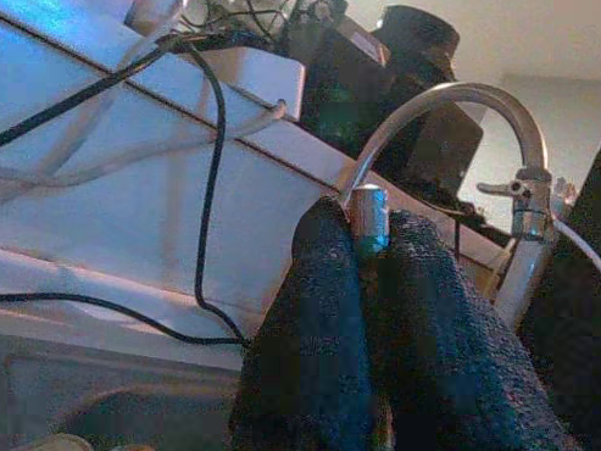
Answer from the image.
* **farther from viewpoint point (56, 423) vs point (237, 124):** Point (237, 124)
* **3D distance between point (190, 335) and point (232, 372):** 5.8cm
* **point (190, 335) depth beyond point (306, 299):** 41.4cm
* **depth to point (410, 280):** 7.1cm
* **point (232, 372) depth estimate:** 45.3cm
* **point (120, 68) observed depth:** 35.9cm
